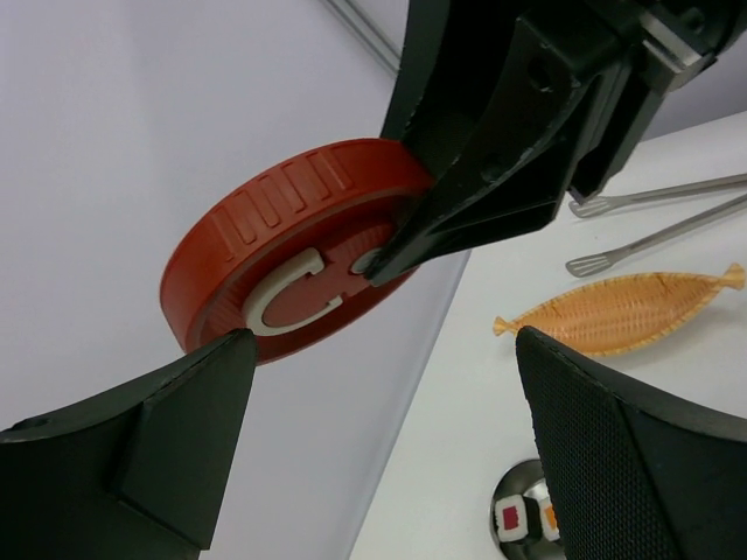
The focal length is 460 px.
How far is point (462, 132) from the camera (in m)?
0.168
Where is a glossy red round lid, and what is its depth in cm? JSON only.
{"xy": [307, 209], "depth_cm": 12.7}
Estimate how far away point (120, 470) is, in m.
0.076
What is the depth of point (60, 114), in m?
0.518
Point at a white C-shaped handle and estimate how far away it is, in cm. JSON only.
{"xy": [307, 263], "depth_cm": 15.2}
